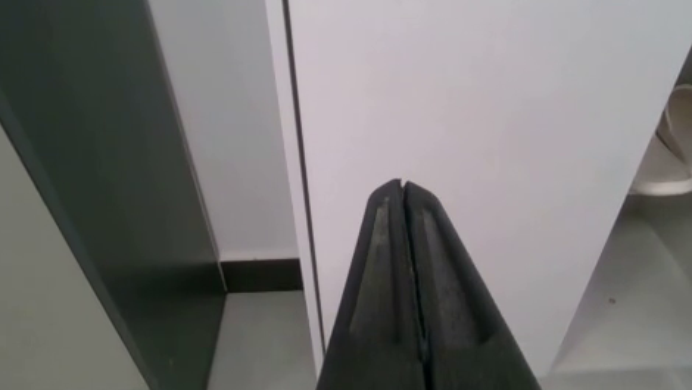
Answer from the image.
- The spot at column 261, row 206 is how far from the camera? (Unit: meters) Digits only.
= 0.693
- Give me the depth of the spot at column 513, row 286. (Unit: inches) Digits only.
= 16.1
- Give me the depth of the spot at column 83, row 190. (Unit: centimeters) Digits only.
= 38.3
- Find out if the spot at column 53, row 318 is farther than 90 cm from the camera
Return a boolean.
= false
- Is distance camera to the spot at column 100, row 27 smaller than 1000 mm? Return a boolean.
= true
